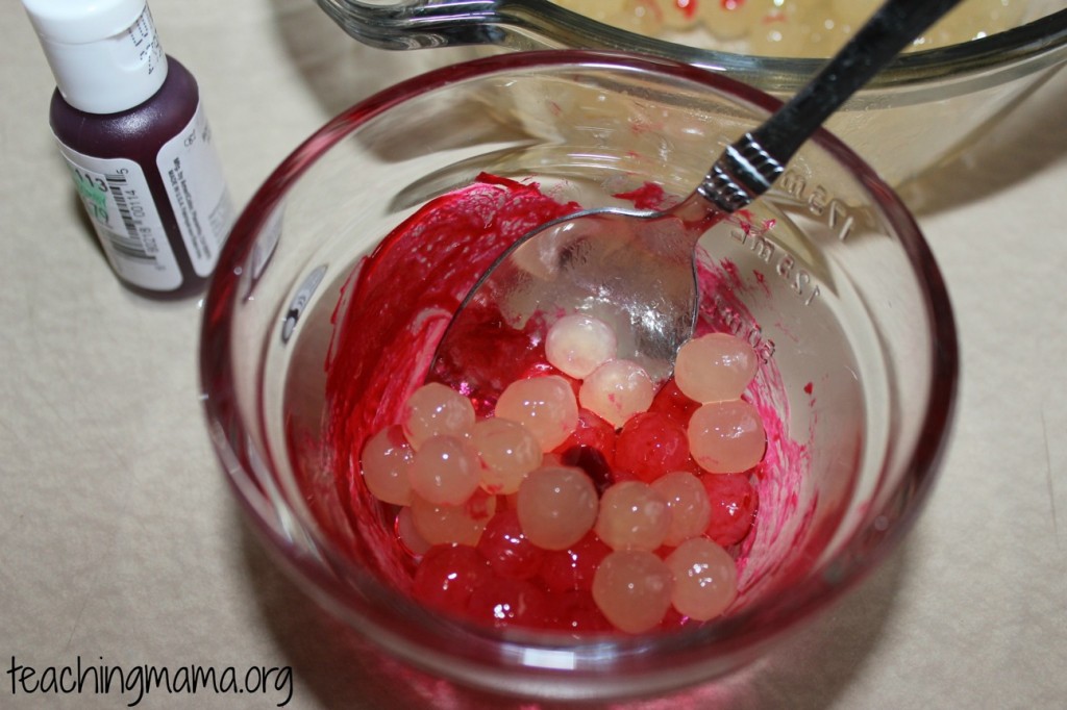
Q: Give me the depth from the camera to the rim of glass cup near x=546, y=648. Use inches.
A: 8 in.
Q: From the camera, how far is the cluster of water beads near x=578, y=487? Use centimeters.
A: 22 cm.
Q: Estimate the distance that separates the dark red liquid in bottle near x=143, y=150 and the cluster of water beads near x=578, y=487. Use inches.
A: 3 in.
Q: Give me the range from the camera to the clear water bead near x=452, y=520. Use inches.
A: 9 in.
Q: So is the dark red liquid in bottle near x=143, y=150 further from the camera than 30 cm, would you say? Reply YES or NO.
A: NO.
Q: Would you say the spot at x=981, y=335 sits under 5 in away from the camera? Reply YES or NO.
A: NO.
